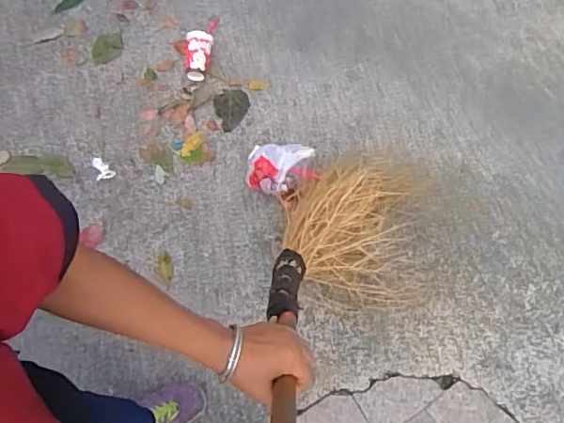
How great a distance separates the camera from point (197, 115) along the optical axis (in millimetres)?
1668

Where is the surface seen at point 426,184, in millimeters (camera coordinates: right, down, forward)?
(434, -81, 1585)

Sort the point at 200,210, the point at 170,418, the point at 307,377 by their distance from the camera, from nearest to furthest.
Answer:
1. the point at 307,377
2. the point at 170,418
3. the point at 200,210

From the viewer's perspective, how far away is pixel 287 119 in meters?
1.674

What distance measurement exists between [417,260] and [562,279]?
0.425 metres

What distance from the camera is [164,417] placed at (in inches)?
48.70

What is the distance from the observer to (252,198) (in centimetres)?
156.1

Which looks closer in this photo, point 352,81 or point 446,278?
point 446,278

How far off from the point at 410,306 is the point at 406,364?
0.495 feet

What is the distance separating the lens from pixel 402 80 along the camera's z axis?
1745mm

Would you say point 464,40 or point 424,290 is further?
point 464,40

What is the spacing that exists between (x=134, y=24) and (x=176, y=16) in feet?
0.477

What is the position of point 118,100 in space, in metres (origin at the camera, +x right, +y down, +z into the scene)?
(-0.522, -0.356, 1.688)

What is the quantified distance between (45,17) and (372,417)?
5.450ft

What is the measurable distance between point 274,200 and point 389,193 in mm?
333

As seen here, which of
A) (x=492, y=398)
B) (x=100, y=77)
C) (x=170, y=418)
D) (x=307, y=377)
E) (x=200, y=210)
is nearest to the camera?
(x=307, y=377)

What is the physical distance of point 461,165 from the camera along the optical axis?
5.388 ft

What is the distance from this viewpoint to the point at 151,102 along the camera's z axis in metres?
1.690

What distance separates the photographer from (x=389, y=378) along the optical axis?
4.487 feet

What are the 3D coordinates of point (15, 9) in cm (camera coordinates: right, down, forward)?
(-91.7, -69.4, 181.5)

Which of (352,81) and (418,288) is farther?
(352,81)

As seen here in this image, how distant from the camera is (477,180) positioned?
162.4 centimetres

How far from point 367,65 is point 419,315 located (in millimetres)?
849
